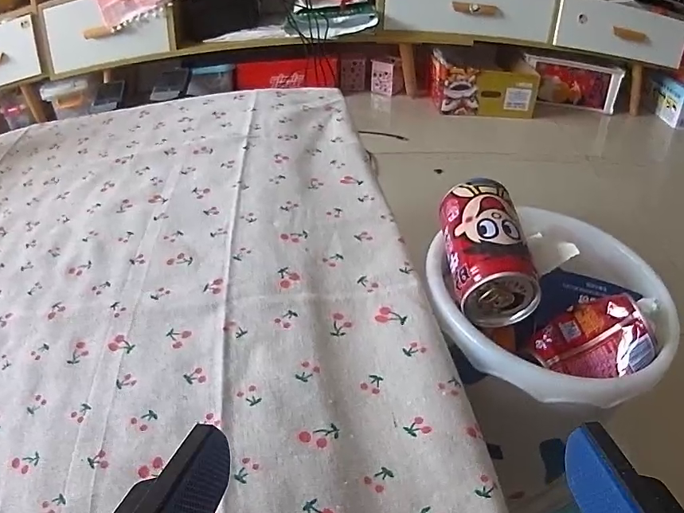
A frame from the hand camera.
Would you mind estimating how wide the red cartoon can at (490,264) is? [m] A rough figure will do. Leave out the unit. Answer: 0.05
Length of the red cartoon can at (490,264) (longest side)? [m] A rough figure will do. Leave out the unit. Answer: 0.10
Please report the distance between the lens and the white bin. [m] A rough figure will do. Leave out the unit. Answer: 0.28
